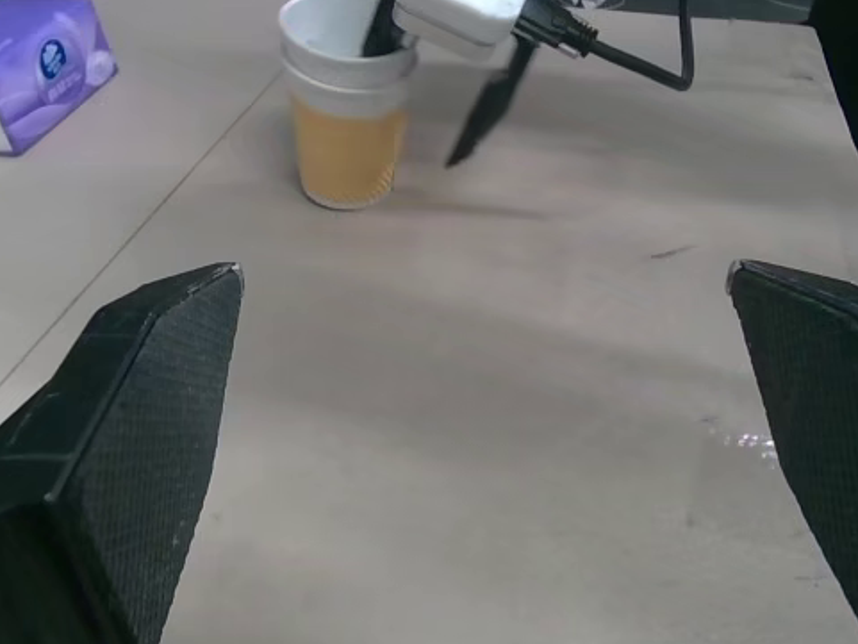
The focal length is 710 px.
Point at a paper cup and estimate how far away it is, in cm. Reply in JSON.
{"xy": [346, 97], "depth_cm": 32.8}
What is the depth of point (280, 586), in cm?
23.3
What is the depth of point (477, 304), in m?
0.331
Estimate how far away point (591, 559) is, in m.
0.237
